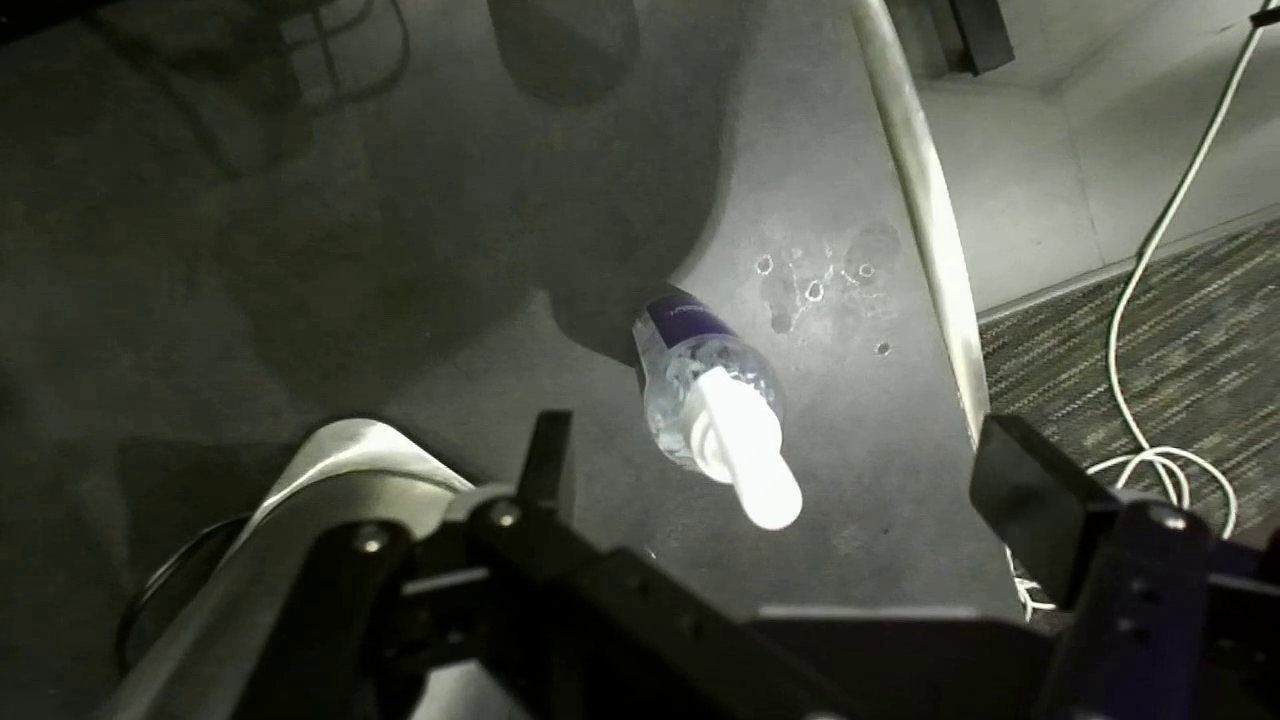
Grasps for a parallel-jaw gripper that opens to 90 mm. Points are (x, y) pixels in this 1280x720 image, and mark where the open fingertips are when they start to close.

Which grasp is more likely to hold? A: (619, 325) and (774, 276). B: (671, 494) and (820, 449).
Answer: B

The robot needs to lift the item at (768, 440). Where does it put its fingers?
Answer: [[655, 462], [815, 410]]

